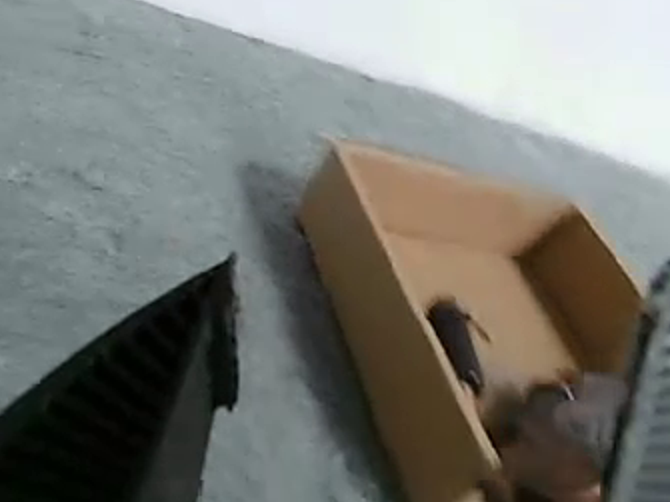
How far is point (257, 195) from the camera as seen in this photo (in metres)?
0.392

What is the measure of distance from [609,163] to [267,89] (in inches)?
12.00

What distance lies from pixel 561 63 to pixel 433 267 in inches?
9.67

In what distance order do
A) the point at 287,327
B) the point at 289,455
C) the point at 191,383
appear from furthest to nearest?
the point at 287,327 → the point at 289,455 → the point at 191,383

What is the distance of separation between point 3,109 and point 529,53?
1.185 ft

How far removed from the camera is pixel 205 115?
1.370 ft

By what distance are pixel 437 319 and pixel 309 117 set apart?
0.498 feet

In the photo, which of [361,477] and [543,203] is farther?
[543,203]

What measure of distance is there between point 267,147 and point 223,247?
3.51 inches

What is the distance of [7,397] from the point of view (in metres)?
0.251

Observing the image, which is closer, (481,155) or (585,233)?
(585,233)

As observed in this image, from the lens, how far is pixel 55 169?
1.087ft

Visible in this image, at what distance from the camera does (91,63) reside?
0.399m

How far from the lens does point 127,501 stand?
3.62 inches

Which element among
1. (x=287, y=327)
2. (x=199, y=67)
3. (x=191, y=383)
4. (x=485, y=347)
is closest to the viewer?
(x=191, y=383)

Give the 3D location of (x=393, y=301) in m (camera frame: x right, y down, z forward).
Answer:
(0.020, 0.017, 0.325)

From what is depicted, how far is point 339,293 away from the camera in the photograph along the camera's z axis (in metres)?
0.356

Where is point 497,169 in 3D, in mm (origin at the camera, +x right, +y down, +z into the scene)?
(97, -50, 551)

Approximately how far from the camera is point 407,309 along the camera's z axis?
31.8 cm

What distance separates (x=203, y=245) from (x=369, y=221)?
2.54 inches

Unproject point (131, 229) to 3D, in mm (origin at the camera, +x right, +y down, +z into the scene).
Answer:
(-75, -8, 330)

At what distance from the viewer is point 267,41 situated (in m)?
0.516

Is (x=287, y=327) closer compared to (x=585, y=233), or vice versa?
(x=287, y=327)
